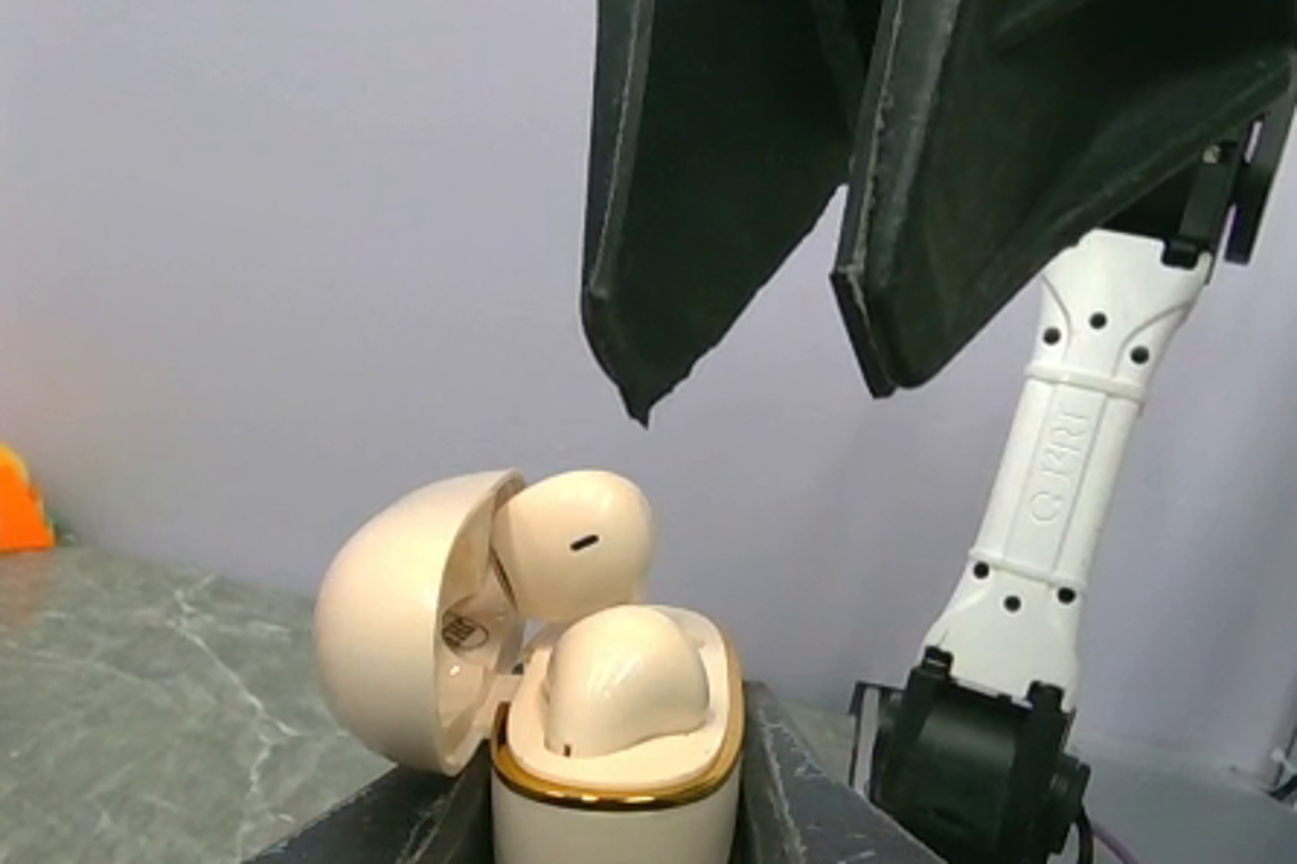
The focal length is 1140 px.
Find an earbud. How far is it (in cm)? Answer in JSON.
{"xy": [623, 688], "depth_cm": 9.9}
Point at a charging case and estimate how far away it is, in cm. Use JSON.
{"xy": [612, 842], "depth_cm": 9.3}
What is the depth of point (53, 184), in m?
0.826
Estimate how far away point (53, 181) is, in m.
0.826
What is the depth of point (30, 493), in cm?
83.0
